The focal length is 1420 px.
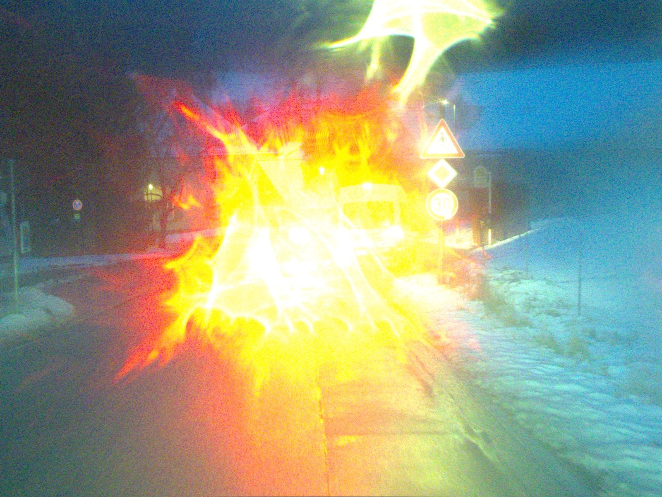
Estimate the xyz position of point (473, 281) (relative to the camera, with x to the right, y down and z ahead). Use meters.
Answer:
(2.65, 0.62, 26.53)

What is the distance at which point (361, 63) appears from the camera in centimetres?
2676

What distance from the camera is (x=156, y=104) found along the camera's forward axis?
62.7 metres

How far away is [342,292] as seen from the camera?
71.6ft

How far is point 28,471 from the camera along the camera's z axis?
8889 millimetres

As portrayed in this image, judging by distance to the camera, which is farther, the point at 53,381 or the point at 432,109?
the point at 432,109

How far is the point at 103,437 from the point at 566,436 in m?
3.35

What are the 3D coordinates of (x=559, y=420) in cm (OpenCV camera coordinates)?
(170, 128, 1061)

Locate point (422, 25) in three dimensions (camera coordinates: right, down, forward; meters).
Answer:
(1.72, -4.15, 26.66)

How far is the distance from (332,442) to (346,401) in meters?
2.42

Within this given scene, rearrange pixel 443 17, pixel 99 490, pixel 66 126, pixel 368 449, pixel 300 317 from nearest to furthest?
pixel 99 490 → pixel 368 449 → pixel 300 317 → pixel 443 17 → pixel 66 126

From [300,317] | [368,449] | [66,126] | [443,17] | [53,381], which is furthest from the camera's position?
[66,126]

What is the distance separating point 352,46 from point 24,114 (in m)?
6.54

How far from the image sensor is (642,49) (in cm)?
835

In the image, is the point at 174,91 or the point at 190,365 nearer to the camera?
the point at 190,365

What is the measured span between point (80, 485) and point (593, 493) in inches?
116

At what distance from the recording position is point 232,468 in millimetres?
8728

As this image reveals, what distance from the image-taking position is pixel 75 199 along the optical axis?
59.2m

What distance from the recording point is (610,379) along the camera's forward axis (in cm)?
1384

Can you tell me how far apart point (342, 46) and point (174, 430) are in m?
17.3

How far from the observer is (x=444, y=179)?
2687 cm

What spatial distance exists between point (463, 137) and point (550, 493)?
19037 millimetres

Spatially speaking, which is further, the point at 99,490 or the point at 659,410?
the point at 659,410
